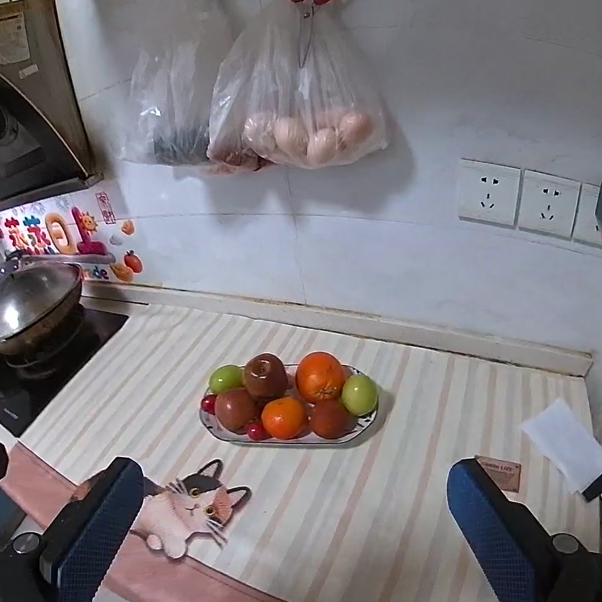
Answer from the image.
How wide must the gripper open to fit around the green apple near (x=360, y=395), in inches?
2.2
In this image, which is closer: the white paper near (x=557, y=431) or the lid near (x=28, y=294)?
white paper
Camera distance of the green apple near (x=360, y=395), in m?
0.532
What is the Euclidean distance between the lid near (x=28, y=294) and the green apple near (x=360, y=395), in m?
0.720
